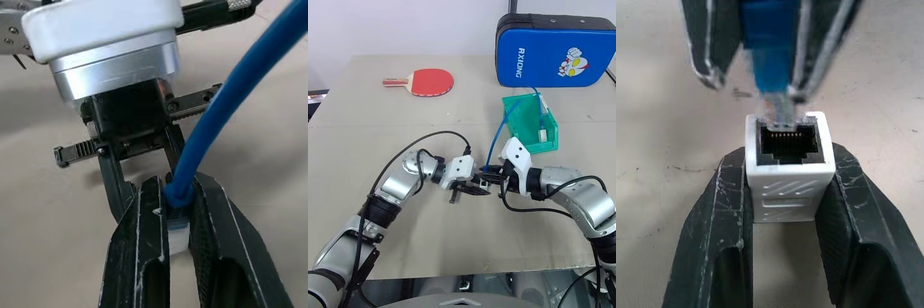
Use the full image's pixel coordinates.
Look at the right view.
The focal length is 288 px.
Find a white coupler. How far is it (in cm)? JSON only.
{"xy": [789, 168], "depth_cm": 7.0}
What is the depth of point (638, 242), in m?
0.088
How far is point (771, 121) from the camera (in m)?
0.077
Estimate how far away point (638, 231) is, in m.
0.089
